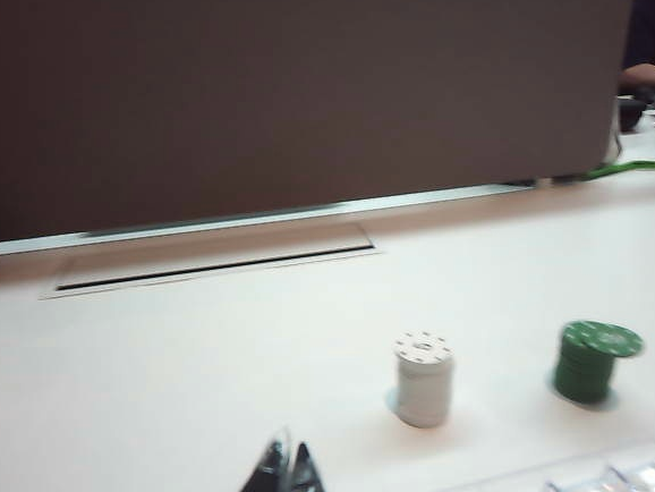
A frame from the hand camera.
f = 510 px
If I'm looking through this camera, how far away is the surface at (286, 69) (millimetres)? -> It's roughly 657 millimetres from the lens.
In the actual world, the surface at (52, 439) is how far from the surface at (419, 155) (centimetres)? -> Close to 56.5 centimetres.
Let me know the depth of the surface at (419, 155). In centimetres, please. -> About 74.0 centimetres.
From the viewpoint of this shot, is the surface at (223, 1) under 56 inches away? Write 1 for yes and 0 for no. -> 1
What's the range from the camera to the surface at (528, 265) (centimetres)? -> Close to 57.1 centimetres.
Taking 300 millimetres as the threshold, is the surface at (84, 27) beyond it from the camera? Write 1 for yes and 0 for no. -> 1
